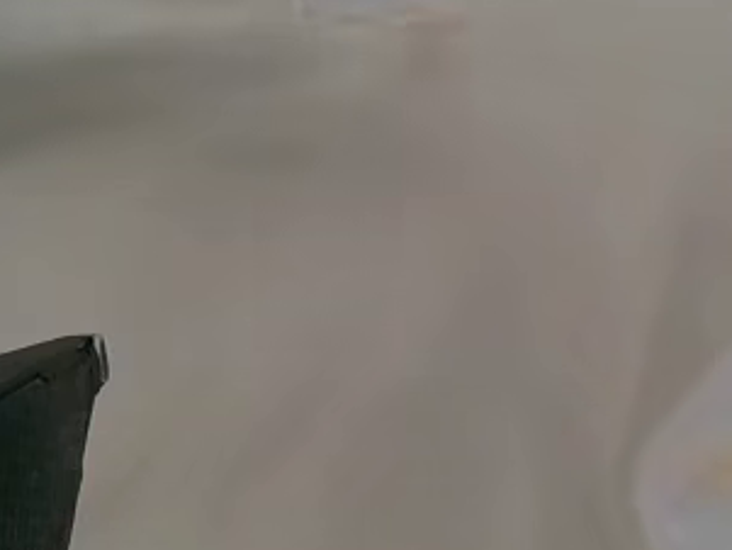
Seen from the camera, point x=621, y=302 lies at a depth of 0.280 m.
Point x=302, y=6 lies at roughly 0.454 m from the camera.
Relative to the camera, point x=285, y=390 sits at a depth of 0.243 m.
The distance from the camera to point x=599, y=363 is 0.259 m.
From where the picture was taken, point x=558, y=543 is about 0.208 m away.
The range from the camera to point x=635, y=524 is 0.213 m.
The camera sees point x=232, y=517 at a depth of 0.209 m.
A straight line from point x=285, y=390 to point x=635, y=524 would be 0.091 m long.
